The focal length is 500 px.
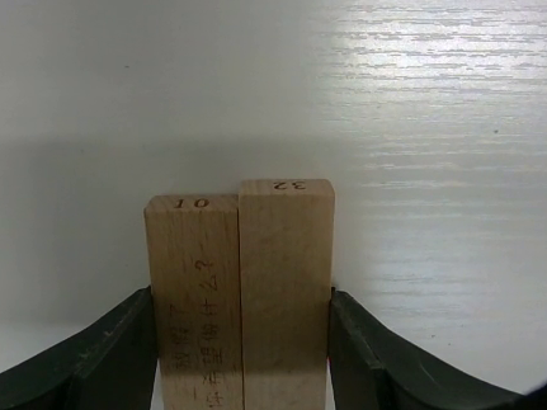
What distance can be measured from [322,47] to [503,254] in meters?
0.079

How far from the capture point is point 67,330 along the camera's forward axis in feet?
0.499

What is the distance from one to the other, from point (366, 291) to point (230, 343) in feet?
0.142

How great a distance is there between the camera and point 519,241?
0.144m

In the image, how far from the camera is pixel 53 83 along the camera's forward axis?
0.429 feet

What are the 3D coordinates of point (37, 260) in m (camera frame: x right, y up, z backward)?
(-0.070, -0.017, -0.145)

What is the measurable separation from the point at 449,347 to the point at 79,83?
0.436 ft

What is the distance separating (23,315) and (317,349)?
91 mm

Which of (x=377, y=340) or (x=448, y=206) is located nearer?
(x=377, y=340)

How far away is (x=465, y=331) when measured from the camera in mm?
152

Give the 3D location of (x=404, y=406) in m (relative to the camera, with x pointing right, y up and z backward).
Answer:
(0.017, -0.027, -0.064)

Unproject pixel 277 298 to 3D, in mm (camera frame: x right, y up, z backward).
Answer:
(1, -25, -133)

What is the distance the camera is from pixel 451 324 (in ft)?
0.497

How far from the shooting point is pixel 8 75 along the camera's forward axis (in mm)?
130

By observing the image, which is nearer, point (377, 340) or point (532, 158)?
point (377, 340)

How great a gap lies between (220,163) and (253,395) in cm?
6.8

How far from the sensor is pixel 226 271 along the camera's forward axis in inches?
5.14

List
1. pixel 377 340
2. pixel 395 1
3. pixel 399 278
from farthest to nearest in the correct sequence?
1. pixel 399 278
2. pixel 395 1
3. pixel 377 340

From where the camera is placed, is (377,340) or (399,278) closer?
(377,340)

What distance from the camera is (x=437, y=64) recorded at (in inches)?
5.10

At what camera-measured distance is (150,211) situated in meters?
0.127

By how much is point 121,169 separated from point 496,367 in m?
0.131

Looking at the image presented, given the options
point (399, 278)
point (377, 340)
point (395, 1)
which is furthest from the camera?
point (399, 278)
